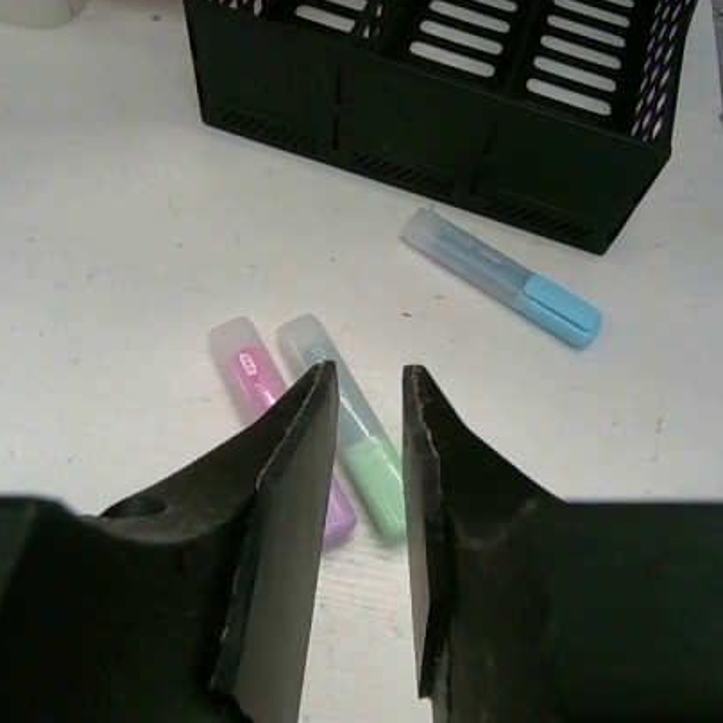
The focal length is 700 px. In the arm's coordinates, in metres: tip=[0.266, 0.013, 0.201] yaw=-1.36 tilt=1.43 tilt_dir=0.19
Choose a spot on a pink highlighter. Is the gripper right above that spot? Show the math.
Pink highlighter: pixel (240, 357)
Where the gripper would land: (335, 560)
Error right in the image ≈ -0.050 m
Error up in the image ≈ 0.091 m
Image right, in the arm's axes = (cos(yaw), sin(yaw)) = (cos(-1.36), sin(-1.36)) = (0.209, -0.978)
Image up, in the arm's axes = (-sin(yaw), cos(yaw)) = (0.978, 0.209)
Move = error right · image right + error up · image up = -0.050 · (0.209, -0.978) + 0.091 · (0.978, 0.209) = (0.079, 0.068) m
New position = tip + move = (0.266, 0.013) + (0.079, 0.068) = (0.345, 0.081) m
Length of the move = √(0.079² + 0.068²) = 0.104 m
Lined up (within 0.02 m)? 0.104 ≥ 0.02, so no
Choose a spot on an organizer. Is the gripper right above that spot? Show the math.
Organizer: pixel (450, 25)
Where the gripper would land: (335, 560)
Error right in the image ≈ 0.061 m
Error up in the image ≈ 0.353 m
Image right, in the arm's axes = (cos(yaw), sin(yaw)) = (cos(-1.36), sin(-1.36)) = (0.209, -0.978)
Image up, in the arm's axes = (-sin(yaw), cos(yaw)) = (0.978, 0.209)
Move = error right · image right + error up · image up = 0.061 · (0.209, -0.978) + 0.353 · (0.978, 0.209) = (0.358, 0.014) m
New position = tip + move = (0.266, 0.013) + (0.358, 0.014) = (0.624, 0.027) m
Length of the move = √(0.358² + 0.014²) = 0.358 m
Lined up (within 0.02 m)? 0.358 ≥ 0.02, so no
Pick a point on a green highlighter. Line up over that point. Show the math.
Green highlighter: pixel (371, 473)
Where the gripper would land: (335, 560)
Error right in the image ≈ 0.014 m
Error up in the image ≈ 0.035 m
Image right, in the arm's axes = (cos(yaw), sin(yaw)) = (cos(-1.36), sin(-1.36)) = (0.209, -0.978)
Image up, in the arm's axes = (-sin(yaw), cos(yaw)) = (0.978, 0.209)
Move = error right · image right + error up · image up = 0.014 · (0.209, -0.978) + 0.035 · (0.978, 0.209) = (0.037, -0.006) m
New position = tip + move = (0.266, 0.013) + (0.037, -0.006) = (0.303, 0.007) m
Length of the move = √(0.037² + (-0.006)²) = 0.037 m
Lined up already (within 0.02 m)? 0.037 ≥ 0.02, so no
